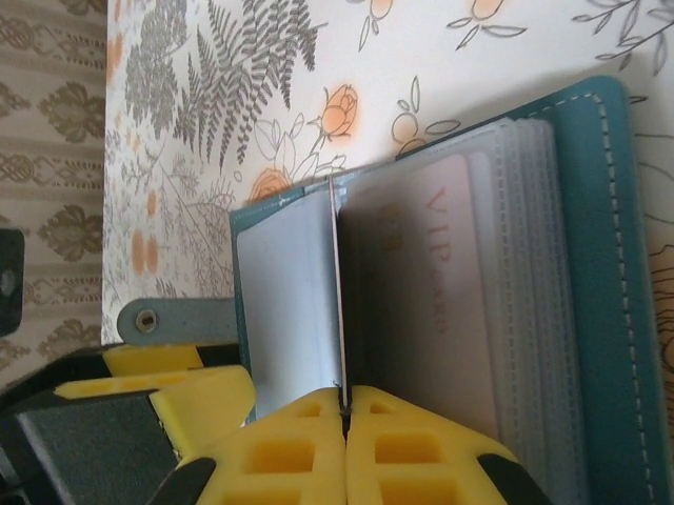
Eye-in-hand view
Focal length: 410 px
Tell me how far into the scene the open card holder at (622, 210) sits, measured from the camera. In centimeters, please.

Roughly 7.5 centimetres.

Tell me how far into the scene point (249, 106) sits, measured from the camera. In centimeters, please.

Roughly 19.3 centimetres.

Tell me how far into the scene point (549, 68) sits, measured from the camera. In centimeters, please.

Roughly 8.9 centimetres.

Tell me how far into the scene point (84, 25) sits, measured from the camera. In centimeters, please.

Roughly 46.7 centimetres.

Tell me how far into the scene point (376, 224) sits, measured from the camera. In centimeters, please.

Roughly 11.1 centimetres.

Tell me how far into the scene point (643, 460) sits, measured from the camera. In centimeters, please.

Roughly 7.2 centimetres.

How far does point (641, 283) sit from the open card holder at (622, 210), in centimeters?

Roughly 1.3 centimetres.

